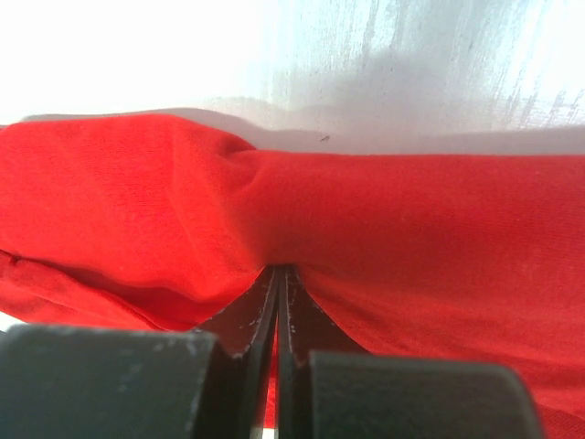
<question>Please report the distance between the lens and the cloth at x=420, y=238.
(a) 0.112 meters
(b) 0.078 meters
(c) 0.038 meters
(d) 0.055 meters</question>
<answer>a</answer>
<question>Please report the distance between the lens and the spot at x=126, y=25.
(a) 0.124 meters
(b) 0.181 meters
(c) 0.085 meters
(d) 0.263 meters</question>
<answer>a</answer>
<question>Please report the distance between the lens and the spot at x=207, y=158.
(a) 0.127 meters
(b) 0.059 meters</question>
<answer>a</answer>
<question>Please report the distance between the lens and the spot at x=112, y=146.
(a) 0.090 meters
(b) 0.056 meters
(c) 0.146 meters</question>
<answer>c</answer>
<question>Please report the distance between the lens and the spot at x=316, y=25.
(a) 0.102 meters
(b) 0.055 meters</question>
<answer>a</answer>
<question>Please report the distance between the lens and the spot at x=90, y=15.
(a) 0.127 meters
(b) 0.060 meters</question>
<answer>a</answer>
